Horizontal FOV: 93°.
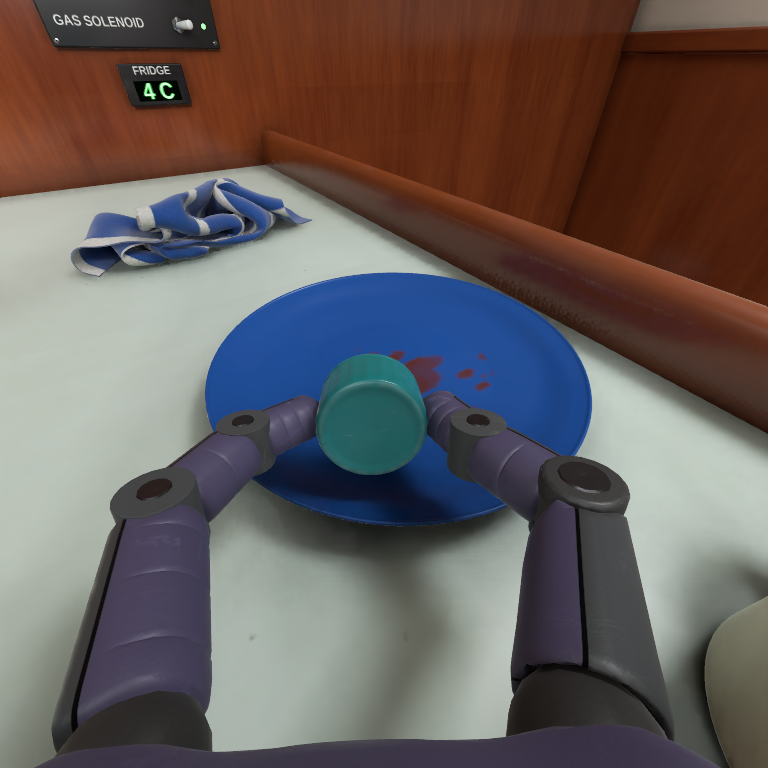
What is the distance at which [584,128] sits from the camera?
1.025 meters

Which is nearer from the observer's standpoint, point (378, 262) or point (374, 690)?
point (374, 690)

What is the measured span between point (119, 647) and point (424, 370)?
0.570 feet

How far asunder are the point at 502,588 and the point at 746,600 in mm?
85

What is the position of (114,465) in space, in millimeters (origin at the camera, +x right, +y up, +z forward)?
(-126, -38, 168)

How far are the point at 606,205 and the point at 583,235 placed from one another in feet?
0.355

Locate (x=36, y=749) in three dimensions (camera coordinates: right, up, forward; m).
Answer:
(-0.095, -0.100, 0.099)

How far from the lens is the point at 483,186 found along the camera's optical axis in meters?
0.941

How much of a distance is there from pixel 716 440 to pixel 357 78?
2.516 feet

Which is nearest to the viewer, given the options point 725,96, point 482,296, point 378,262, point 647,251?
point 482,296

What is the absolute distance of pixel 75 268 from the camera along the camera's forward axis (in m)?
0.324

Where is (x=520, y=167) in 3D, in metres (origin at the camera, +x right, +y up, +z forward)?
(0.370, 0.587, 0.974)

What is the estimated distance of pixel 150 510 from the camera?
3.07 inches

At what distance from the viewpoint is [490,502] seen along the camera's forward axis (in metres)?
0.133

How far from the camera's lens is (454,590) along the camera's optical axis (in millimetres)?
128

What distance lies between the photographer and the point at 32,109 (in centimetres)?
46.0

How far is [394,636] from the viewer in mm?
118

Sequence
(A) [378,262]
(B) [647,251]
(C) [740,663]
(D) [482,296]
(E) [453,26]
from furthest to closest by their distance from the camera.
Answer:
(B) [647,251], (E) [453,26], (A) [378,262], (D) [482,296], (C) [740,663]

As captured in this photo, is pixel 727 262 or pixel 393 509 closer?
pixel 393 509

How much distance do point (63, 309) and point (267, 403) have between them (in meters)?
0.213

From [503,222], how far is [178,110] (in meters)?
0.554

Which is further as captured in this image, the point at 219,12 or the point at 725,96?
the point at 725,96

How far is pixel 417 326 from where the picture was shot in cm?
24.3
